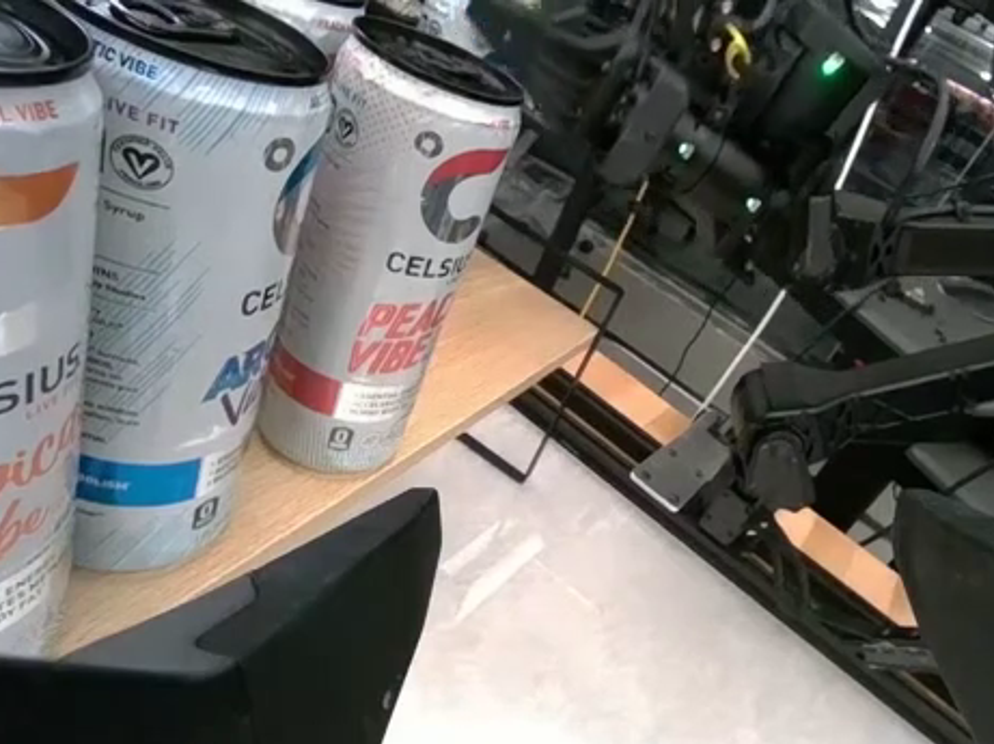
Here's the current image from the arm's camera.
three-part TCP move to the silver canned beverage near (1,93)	left: 0.095 metres; up: 0.062 metres; forward: 0.010 metres
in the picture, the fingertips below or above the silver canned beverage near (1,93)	below
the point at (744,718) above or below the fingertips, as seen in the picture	below
